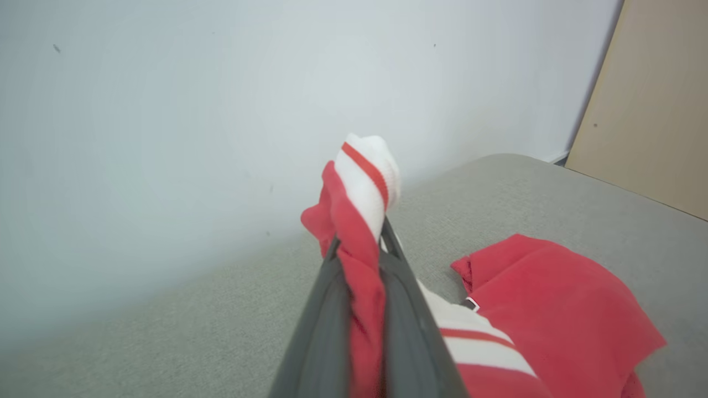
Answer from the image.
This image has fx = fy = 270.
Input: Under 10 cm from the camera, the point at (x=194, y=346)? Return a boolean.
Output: False
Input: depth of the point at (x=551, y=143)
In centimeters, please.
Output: Estimated at 102.4 cm.
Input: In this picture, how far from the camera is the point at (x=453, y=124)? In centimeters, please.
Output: That's 68.1 cm.
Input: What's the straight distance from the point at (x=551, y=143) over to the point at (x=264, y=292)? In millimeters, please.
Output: Roughly 1196 mm in a straight line.
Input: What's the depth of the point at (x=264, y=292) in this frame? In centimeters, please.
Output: Roughly 27.6 cm.
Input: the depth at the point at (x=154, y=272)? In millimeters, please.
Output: The point at (x=154, y=272) sits about 433 mm away.
